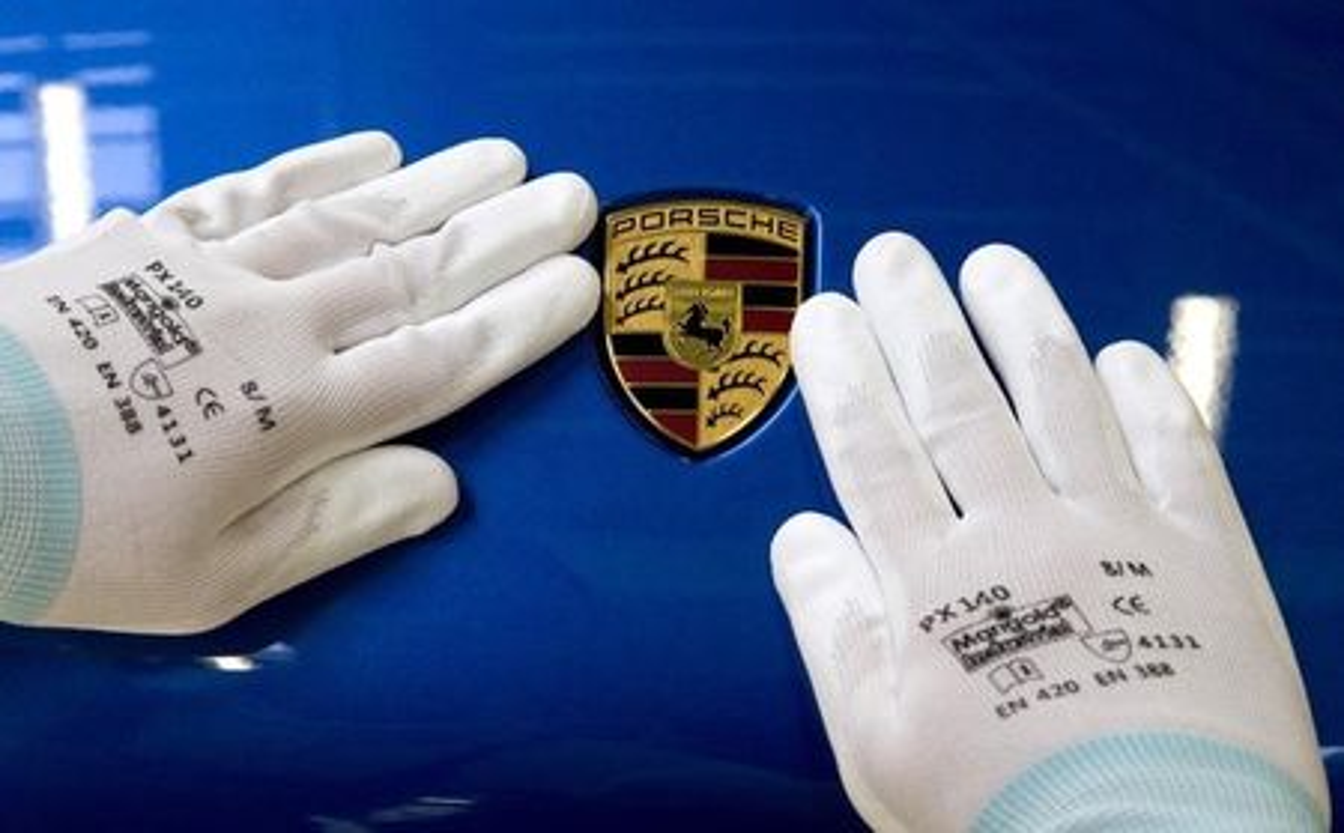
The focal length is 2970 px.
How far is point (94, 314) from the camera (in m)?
0.723
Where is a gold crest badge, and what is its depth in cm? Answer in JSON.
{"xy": [703, 312], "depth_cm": 74.4}
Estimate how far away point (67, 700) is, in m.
0.730
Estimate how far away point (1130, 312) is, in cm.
74.2
